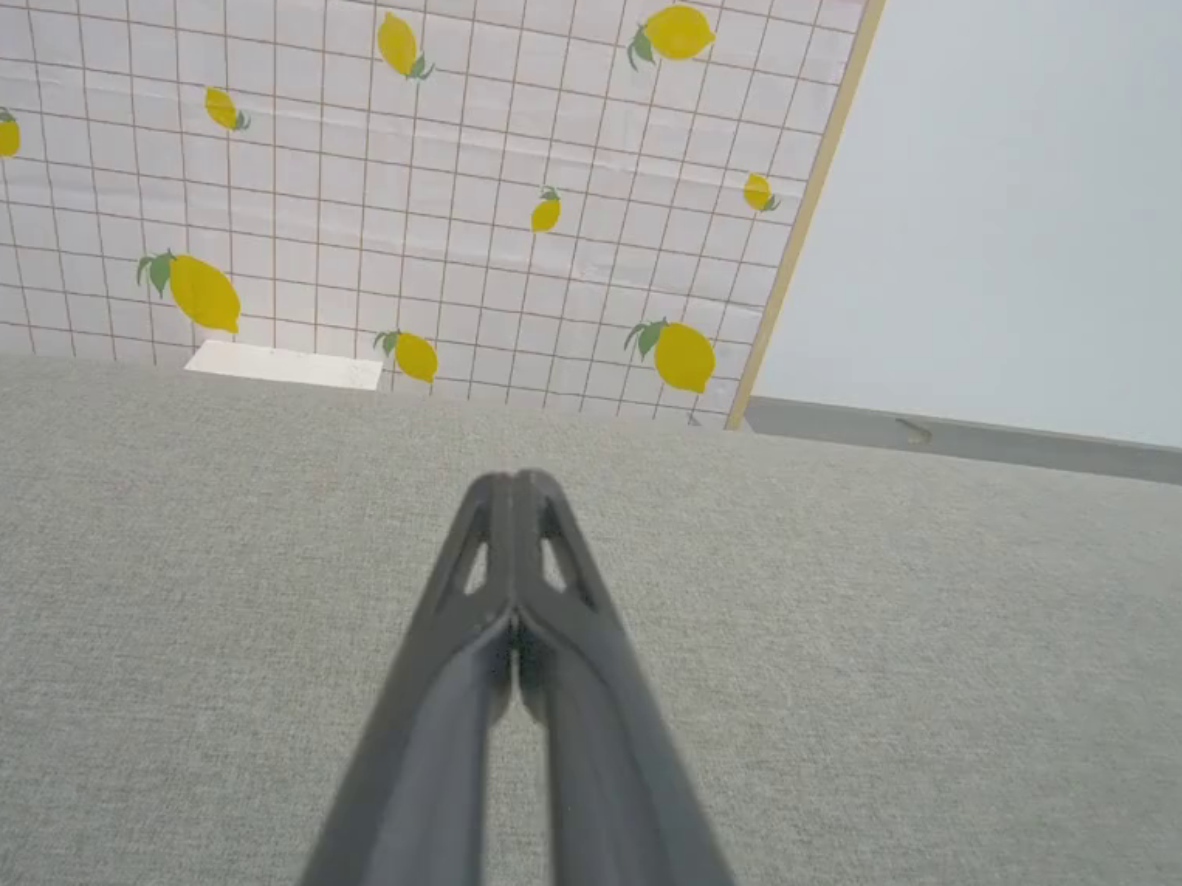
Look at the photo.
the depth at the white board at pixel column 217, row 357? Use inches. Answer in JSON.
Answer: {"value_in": 35.9}
